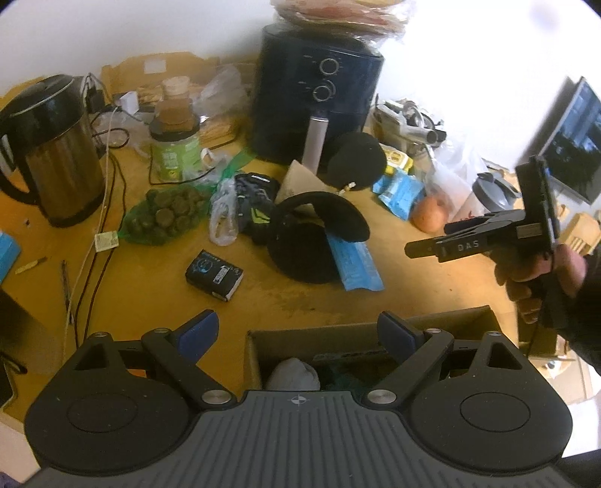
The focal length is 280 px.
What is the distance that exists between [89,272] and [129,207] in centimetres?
14.8

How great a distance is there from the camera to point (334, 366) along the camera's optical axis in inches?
10.34

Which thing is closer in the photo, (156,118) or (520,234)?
(520,234)

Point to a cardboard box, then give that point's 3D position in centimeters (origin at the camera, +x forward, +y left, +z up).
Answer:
(338, 339), at (22.6, -3.4, -7.6)

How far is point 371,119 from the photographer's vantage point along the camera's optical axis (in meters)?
0.641

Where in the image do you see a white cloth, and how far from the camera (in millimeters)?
(293, 373), 230 millimeters

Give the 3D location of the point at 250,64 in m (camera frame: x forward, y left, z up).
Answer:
(0.637, 0.130, 0.510)

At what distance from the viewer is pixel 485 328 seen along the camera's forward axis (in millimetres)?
250

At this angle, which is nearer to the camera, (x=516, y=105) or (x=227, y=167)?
(x=227, y=167)

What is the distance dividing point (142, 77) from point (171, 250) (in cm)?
65.3

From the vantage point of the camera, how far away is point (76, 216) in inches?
15.46

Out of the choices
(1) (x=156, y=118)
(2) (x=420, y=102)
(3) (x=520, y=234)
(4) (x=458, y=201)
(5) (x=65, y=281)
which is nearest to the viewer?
(3) (x=520, y=234)

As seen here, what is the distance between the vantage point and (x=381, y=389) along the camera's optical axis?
2.47 inches

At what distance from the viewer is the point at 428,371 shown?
2.72 inches

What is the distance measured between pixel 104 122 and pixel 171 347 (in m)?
0.725

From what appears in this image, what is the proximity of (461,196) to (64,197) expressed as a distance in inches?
30.72

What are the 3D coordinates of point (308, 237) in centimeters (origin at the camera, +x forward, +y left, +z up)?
(45.5, -1.6, 2.1)

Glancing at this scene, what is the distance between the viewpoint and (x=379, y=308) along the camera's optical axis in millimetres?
422

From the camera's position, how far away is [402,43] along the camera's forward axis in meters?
0.645
